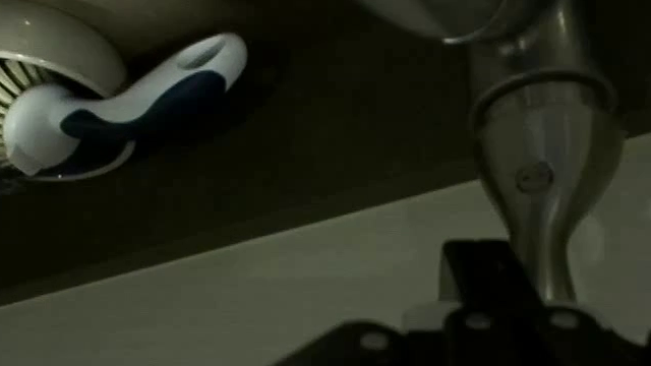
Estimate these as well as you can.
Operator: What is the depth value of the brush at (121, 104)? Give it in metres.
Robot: I'd estimate 0.393 metres.
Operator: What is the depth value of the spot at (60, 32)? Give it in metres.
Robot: I'd estimate 0.397 metres.
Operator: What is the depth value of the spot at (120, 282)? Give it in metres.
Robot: I'd estimate 0.467 metres.
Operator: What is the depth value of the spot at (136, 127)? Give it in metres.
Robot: I'd estimate 0.393 metres.
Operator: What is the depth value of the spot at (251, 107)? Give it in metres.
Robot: I'd estimate 0.437 metres.
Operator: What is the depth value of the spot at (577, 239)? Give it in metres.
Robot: I'd estimate 0.336 metres.
